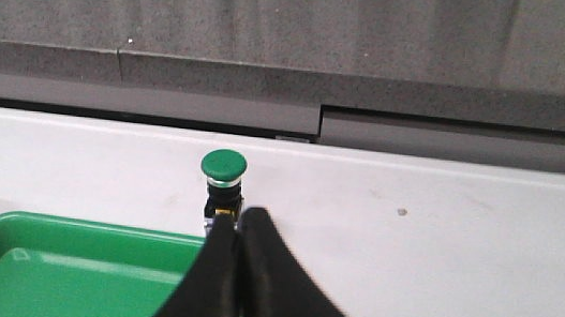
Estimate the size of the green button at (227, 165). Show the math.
True size ≈ 3.6 cm
Edge pixels: (202, 165), (246, 165)
Apparent size = 246 − 202 = 44 px
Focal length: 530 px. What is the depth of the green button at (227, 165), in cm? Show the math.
Distance = focal length × true size / apparent size = 530 × 3.6 / 44 = 43.4 cm
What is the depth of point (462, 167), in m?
0.56
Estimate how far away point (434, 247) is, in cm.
46.3
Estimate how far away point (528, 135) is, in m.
0.54
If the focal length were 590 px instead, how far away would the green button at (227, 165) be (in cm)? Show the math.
Distance = focal length × true size / apparent size = 590 × 3.6 / 44 = 48.3 cm
